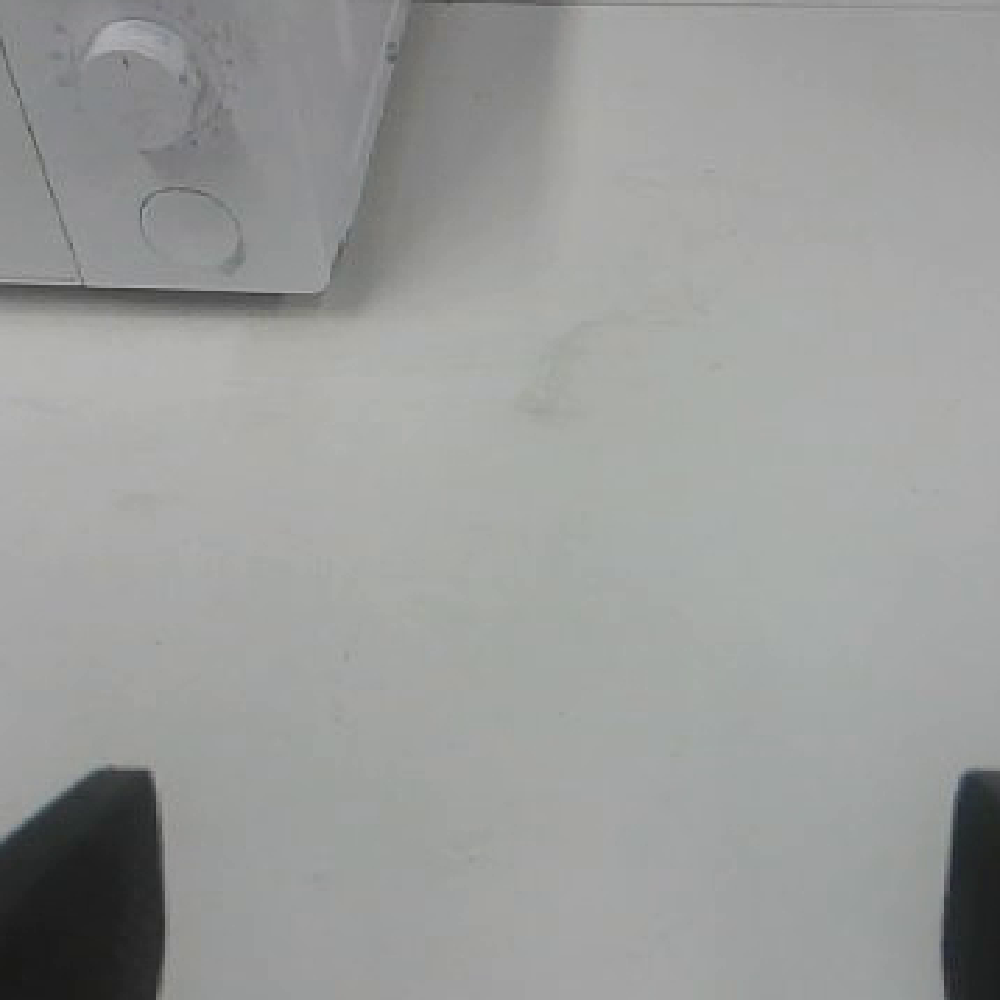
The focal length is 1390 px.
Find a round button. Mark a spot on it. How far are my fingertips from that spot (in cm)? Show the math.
Where the fingertips would meet: pixel (561, 863), depth ≈ 12.0 cm
Round button: pixel (188, 227), depth ≈ 50.9 cm
Ahead = object depth − fingertip depth = 50.9 − 12.0 = 38.9 cm
Right of the fingertips ≈ -13.5 cm
Down from the fingertips ≈ -13.1 cm
Distance = √(ahead² + right² + down²) = √(38.9² + (-13.5)² + (-13.1)²) = 43.2 cm
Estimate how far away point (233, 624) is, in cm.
44.4
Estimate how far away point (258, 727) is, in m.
0.419
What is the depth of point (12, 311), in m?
0.548
